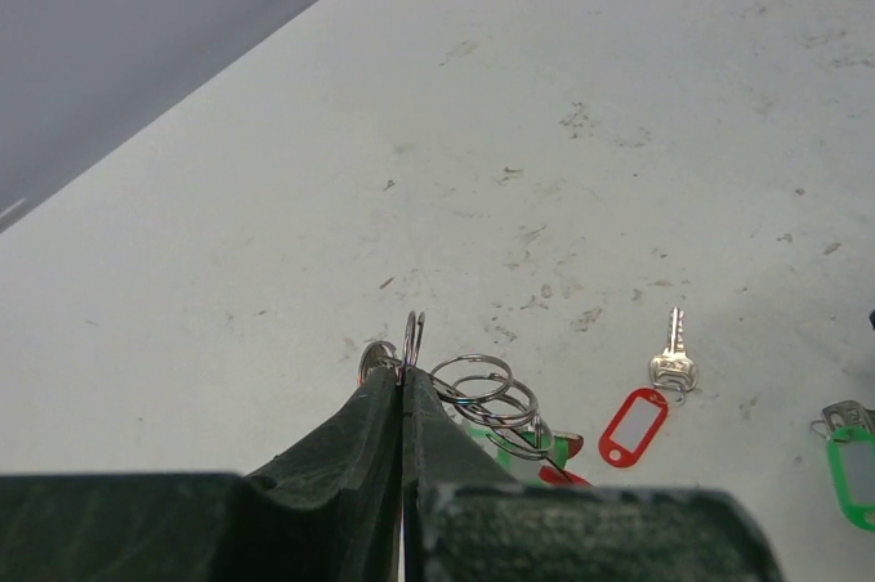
The red key tag near (642,415) has a width of 2.2 cm.
At full length, the red key tag near (642,415) measures close to 4.8 cm.
The estimated depth of the red key tag near (642,415) from the camera is 30.8 cm.
The distance between the lens and the green-tagged key near (855,451) is 27.2 cm.
As the crow flies, the green-tagged key near (855,451) to the bare silver key near (672,370) is 9.1 cm.
